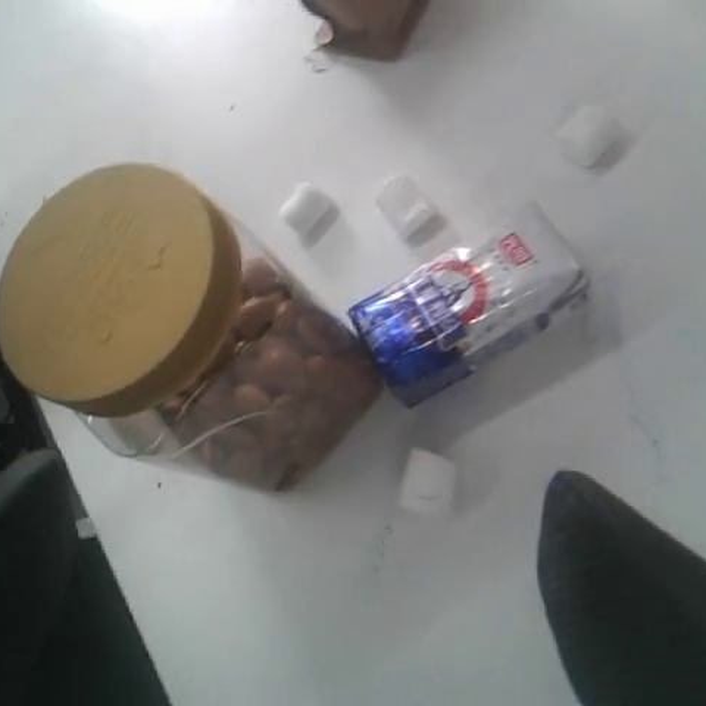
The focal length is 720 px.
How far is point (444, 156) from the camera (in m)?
0.407
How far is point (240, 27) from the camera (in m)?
0.507
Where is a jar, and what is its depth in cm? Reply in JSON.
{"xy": [137, 296], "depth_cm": 24.5}
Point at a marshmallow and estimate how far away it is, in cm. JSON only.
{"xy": [428, 481], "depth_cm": 33.0}
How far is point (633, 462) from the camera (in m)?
0.315
